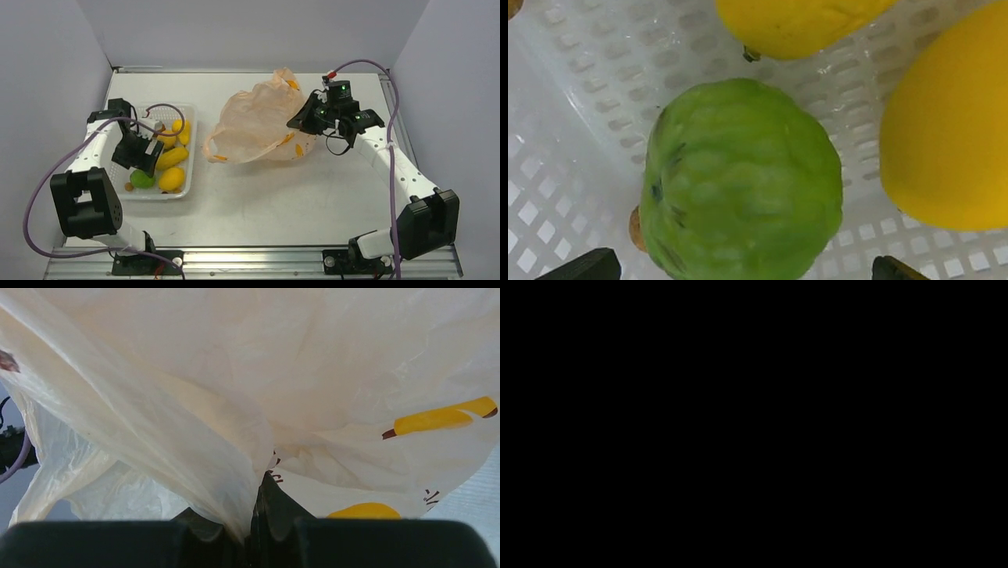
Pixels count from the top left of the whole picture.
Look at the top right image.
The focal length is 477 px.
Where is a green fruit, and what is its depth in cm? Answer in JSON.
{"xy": [740, 187], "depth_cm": 14.1}
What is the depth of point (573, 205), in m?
0.19
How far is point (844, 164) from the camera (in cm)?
21.8
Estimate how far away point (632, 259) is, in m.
0.22
